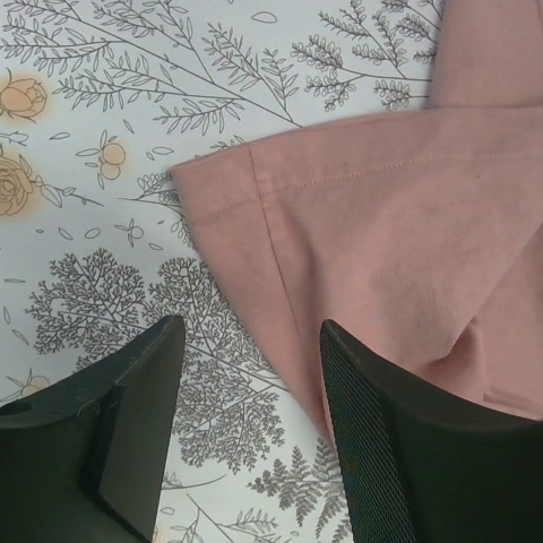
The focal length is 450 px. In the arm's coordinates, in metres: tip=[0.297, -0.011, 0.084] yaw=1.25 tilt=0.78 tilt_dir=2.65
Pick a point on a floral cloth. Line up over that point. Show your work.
Floral cloth: at (49, 112)
Going straight down, the gripper lands at: (226, 297)
Gap right in the image ≈ -0.078 m
Gap up in the image ≈ 0.084 m
Image right, in the arm's axes = (cos(yaw), sin(yaw)) = (cos(1.25), sin(1.25)) = (0.315, 0.949)
Image up, in the arm's axes = (-sin(yaw), cos(yaw)) = (-0.949, 0.315)
Move = gap right · image right + gap up · image up = -0.078 · (0.315, 0.949) + 0.084 · (-0.949, 0.315) = (-0.104, -0.048) m
New position = tip + move = (0.297, -0.011) + (-0.104, -0.048) = (0.193, -0.059) m
Length of the move = √((-0.104)² + (-0.048)²) = 0.115 m
Lined up before moving (within 0.02 m)? 0.115 ≥ 0.02, so no
